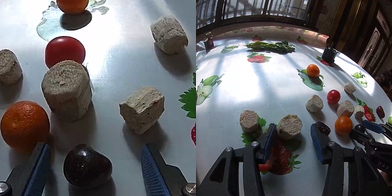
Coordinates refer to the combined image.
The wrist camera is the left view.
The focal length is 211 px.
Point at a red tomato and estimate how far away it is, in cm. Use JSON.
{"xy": [65, 51], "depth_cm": 15.4}
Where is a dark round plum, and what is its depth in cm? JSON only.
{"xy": [87, 165], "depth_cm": 10.5}
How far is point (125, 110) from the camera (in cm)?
12.7
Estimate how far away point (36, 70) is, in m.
0.18
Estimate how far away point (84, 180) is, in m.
0.10
